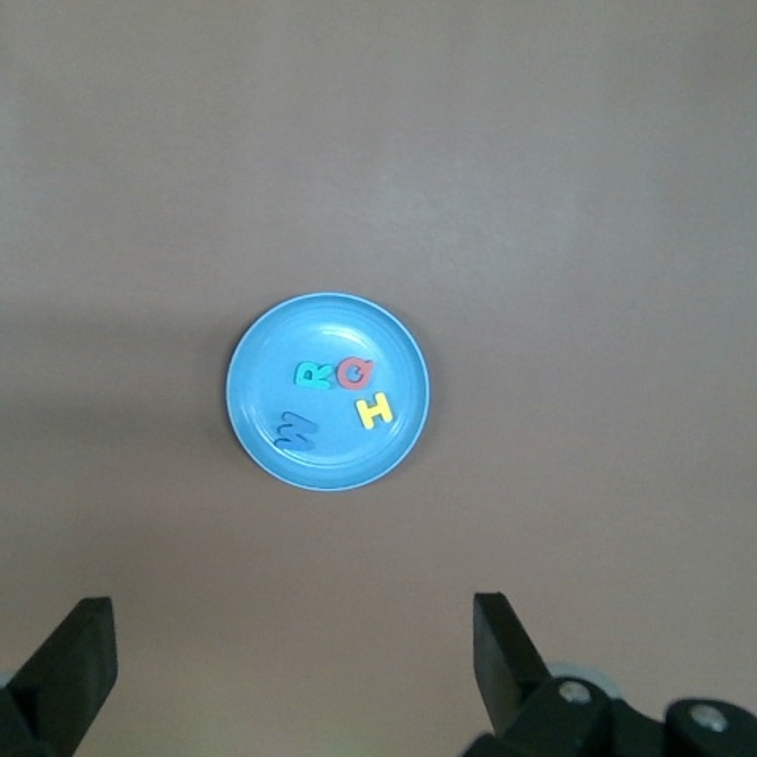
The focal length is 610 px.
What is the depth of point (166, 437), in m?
0.625
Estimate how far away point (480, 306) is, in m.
0.606
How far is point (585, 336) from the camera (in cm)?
61.3
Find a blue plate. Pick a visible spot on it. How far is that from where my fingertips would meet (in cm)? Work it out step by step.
Where the fingertips would meet: pixel (295, 603), depth ≈ 16.4 cm
Blue plate: pixel (327, 374), depth ≈ 60.8 cm
Forward = object depth - fingertip depth = 60.8 - 16.4 = 44.4 cm
Right of the fingertips ≈ 0.2 cm
Down from the fingertips ≈ -6.6 cm
Total distance = sqrt(forward^2 + right^2 + down^2) = sqrt(44.4^2 + 0.2^2 + (-6.6)^2) = 44.9 cm
